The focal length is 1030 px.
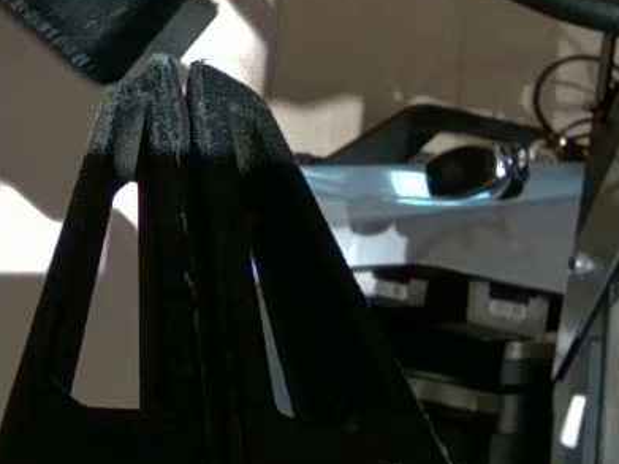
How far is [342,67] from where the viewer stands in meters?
1.074

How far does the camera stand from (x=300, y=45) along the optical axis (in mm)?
1073

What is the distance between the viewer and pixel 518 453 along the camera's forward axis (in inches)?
20.79

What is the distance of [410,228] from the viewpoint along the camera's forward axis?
31.67 inches

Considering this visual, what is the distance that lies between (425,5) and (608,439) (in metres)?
0.754

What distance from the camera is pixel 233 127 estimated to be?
112mm

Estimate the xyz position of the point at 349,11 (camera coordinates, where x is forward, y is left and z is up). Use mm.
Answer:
(1085, -38, 229)

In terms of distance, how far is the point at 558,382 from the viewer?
478 millimetres

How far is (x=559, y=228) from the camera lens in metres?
0.843

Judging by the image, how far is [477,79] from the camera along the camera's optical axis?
1.122 meters

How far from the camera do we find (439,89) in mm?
1110

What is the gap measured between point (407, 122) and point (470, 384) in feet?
0.684

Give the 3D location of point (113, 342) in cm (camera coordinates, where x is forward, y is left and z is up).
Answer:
(23.3, 4.5, -2.5)

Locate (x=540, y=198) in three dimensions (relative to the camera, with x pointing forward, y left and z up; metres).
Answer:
(0.846, -0.171, 0.028)
